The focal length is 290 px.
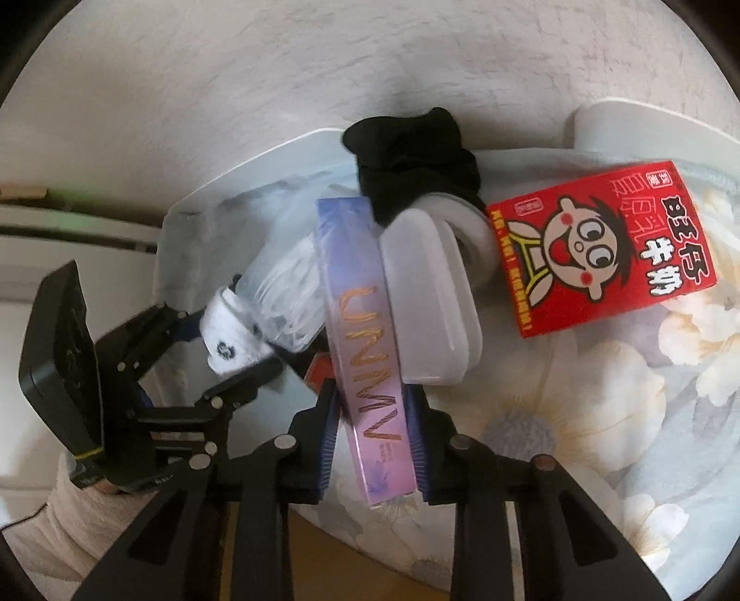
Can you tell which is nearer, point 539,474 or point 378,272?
point 539,474

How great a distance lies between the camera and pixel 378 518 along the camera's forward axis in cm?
16.1

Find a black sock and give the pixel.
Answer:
(416,157)

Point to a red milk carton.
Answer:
(597, 250)

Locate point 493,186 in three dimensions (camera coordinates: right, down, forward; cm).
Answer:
(7.0, -7.0, 13.8)

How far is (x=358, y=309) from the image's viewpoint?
11.2 centimetres

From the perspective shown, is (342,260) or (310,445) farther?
(342,260)

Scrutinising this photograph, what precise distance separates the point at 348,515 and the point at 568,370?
175 mm

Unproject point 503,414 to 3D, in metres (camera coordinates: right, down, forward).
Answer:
(0.070, 0.053, 0.128)

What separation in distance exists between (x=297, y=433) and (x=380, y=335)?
0.164 ft

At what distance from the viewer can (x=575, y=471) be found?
99mm

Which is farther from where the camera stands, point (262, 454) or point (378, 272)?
point (378, 272)

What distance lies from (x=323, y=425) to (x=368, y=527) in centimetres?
13.9

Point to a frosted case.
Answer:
[430,296]

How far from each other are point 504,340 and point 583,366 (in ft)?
0.146

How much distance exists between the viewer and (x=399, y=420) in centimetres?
11.1

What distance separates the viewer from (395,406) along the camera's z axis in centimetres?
11.1

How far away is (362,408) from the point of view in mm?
108

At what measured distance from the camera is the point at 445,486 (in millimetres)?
66

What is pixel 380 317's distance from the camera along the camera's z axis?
114 millimetres

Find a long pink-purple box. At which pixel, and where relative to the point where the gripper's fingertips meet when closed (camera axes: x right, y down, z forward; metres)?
(366, 324), offset (-0.002, -0.032, -0.017)
